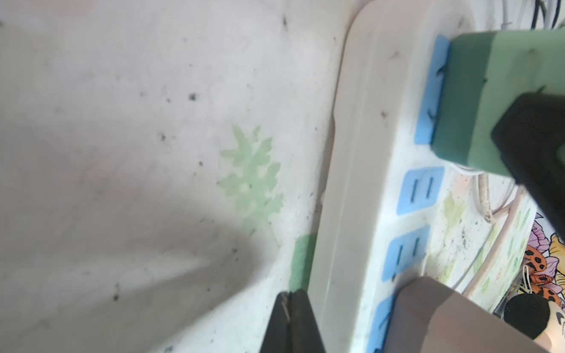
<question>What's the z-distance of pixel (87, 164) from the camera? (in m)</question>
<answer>0.064m</answer>
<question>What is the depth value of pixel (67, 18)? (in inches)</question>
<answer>2.1in</answer>
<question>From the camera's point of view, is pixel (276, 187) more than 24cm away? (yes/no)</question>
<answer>no</answer>
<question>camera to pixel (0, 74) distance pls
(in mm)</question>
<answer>51mm</answer>
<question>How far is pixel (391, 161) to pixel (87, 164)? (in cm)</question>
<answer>8.1cm</answer>
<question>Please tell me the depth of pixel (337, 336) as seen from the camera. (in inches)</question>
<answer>4.3in</answer>
